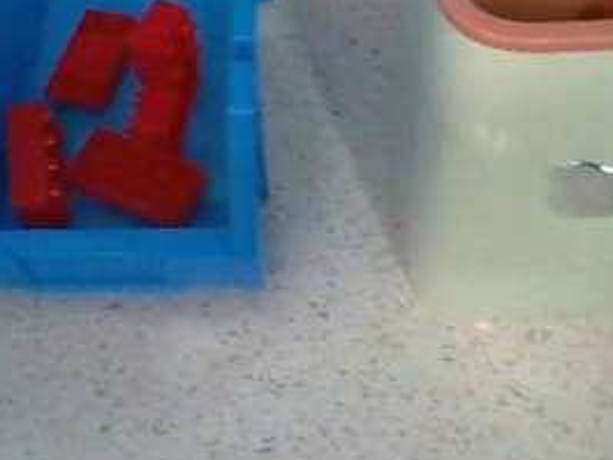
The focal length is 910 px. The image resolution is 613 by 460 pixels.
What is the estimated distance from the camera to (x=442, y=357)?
0.422 metres

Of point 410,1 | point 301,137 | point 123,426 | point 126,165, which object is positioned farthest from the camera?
point 301,137

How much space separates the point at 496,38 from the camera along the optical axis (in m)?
0.254

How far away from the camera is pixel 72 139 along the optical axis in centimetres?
48.0

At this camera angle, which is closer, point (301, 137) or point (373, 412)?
point (373, 412)

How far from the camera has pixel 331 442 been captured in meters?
0.404

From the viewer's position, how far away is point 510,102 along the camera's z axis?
0.278m

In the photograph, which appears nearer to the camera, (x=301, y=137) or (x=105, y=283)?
(x=105, y=283)

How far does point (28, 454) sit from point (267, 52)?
0.253 m

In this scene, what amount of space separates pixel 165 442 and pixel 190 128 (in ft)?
0.547

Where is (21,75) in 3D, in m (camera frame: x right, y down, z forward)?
(-0.156, -0.085, 0.482)

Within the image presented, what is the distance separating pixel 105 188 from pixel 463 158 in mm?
200

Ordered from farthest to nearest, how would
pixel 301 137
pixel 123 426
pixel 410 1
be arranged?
pixel 301 137, pixel 123 426, pixel 410 1

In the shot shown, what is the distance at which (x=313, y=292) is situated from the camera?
0.439m

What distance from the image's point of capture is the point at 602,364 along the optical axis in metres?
0.419

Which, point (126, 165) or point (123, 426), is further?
point (126, 165)

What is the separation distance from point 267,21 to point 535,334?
231 millimetres

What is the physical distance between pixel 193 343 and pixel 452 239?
136 mm

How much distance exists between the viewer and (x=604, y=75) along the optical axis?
26.4 centimetres

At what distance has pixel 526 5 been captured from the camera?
30.6cm

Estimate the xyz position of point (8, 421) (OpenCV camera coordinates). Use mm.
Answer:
(-139, 90, 411)

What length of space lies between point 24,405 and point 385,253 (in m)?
0.187

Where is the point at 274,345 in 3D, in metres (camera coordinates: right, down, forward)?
(-0.016, 0.054, 0.426)
